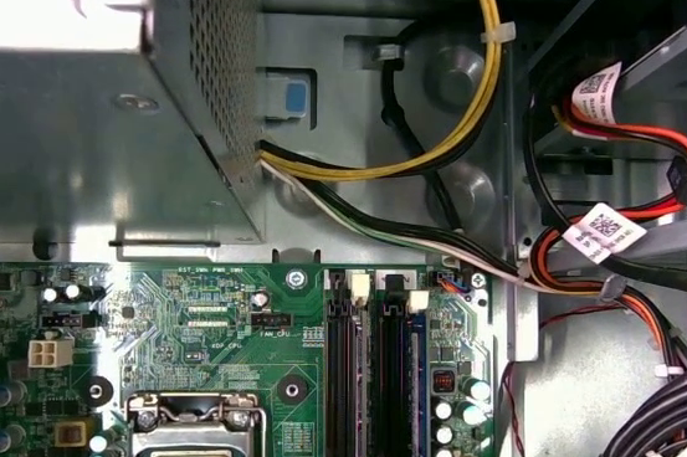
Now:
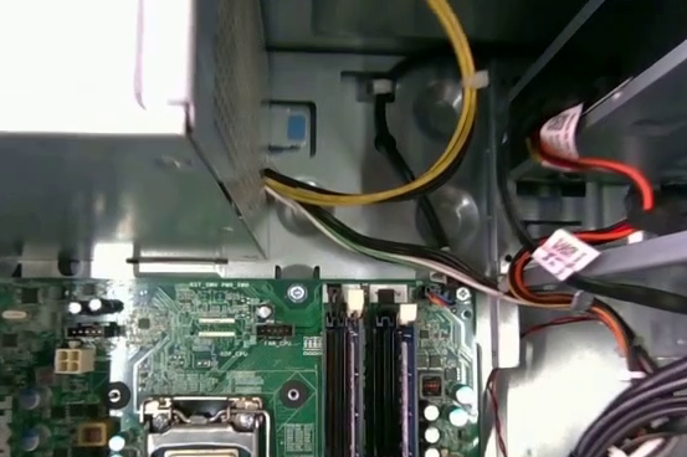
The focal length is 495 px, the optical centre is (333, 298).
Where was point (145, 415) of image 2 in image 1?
[130, 413]
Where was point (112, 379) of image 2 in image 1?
[93, 373]
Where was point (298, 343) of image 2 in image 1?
[298, 334]
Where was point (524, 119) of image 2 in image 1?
[550, 85]
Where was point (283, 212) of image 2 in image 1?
[281, 191]
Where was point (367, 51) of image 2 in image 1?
[372, 13]
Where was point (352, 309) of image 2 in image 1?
[356, 296]
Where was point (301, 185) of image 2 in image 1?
[300, 159]
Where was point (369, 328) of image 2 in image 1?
[375, 317]
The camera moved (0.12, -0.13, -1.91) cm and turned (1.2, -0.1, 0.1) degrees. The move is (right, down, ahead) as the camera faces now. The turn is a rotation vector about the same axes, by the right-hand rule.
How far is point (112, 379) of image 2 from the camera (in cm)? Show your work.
In image 1: (93, 373)
Lens distortion: small
With the camera's turn undone = (93, 373) rotated by (-1.2, 0.1, -0.1) degrees = (93, 384)
Disparity in x = 93 - 112 = -19 px
Pixels from centre = 93 - 333 = -240 px
Depth = (focal length * move right - pixels from centre * move ahead) / disparity = (495 * 0.12 - (-240) * (-1.91)) / (-19) = (59.4 - 458.4) / (-19) = -399 / (-19) = 21.0 cm
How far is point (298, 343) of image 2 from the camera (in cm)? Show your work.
In image 1: (298, 334)
Lens distortion: small
With the camera's turn undone = (298, 334) rotated by (-1.2, 0.1, -0.1) degrees = (299, 344)
Disparity in x = 299 - 298 = 1 px, too small to triangulate
Depth by eye ~ 21.3 cm
